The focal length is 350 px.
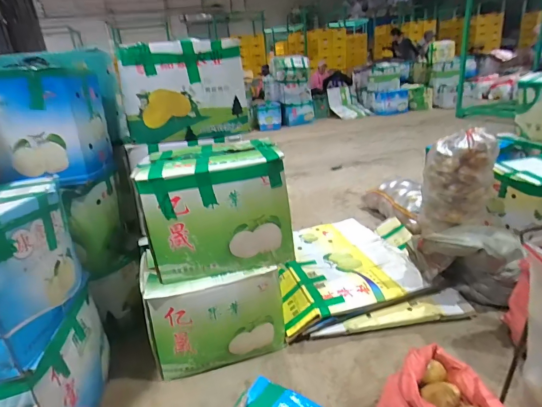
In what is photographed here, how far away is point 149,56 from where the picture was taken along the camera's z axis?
1252 mm

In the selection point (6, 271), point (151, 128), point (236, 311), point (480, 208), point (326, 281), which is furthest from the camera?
point (480, 208)

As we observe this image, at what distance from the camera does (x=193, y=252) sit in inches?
43.25

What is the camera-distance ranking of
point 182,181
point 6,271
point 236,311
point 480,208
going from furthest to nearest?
1. point 480,208
2. point 236,311
3. point 182,181
4. point 6,271

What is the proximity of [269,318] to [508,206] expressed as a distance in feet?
4.340

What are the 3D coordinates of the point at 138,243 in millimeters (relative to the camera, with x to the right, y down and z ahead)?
(-527, 158, 1408)

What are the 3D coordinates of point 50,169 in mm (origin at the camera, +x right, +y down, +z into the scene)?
(-714, -110, 1144)

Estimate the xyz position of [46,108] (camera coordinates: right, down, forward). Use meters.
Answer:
(-0.692, -0.293, 1.089)

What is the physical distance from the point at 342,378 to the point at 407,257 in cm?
66.3

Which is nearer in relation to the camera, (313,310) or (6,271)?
(6,271)

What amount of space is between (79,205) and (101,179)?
12.8cm

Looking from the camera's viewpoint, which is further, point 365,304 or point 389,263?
point 389,263

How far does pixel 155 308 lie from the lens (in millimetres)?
1104

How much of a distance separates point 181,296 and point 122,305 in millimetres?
515

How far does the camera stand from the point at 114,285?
4.660 feet

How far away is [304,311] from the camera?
4.440 feet

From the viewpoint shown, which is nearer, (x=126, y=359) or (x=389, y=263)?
(x=126, y=359)

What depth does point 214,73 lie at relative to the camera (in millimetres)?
1299

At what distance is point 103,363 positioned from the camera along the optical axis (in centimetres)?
116.2

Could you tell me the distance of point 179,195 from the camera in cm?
102.5

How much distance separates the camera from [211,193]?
40.65 inches

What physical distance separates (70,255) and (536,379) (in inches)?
44.90

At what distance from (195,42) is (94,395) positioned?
1.209 metres
